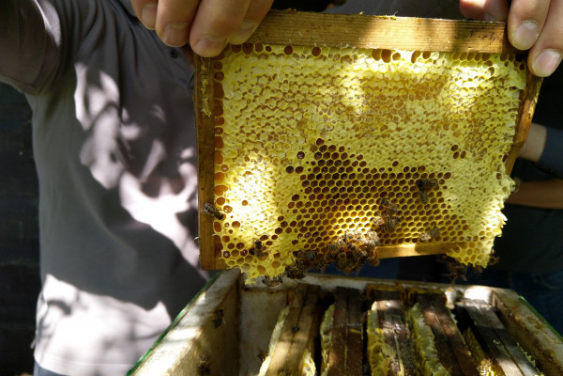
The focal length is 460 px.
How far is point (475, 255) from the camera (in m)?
0.386
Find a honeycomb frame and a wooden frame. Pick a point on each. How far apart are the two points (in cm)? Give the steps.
Honeycomb frame: at (386, 51), depth ~ 31.2 cm
Wooden frame: at (355, 39), depth ~ 30.0 cm
Gap across the image ~ 2.3 cm
Depth gap = 31.2 - 30.0 = 1.2 cm
Straight-line distance = sqrt(gap across the image**2 + depth gap**2) = sqrt(2.3**2 + 1.2**2) = 2.6 cm
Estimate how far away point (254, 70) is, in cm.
30.3
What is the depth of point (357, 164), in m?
0.344
